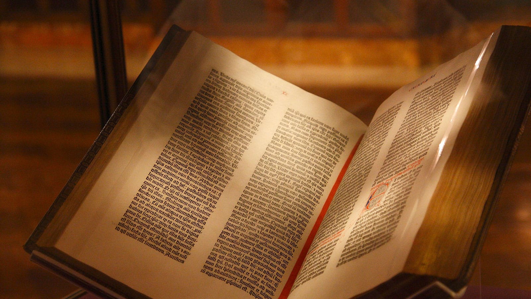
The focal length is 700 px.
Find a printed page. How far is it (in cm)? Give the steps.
Location: (213, 182)
Opposite edges: (102, 272), (317, 97)
Size in pixels = √((317 − 102)² + (272 − 97)²) = 277 px
True size ≈ 37.0 cm
Depth = focal length × true size / size in pixels = 700 × 37.0 / 277 = 93.5 cm
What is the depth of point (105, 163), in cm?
90.0
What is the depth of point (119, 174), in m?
0.901
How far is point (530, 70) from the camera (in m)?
0.834
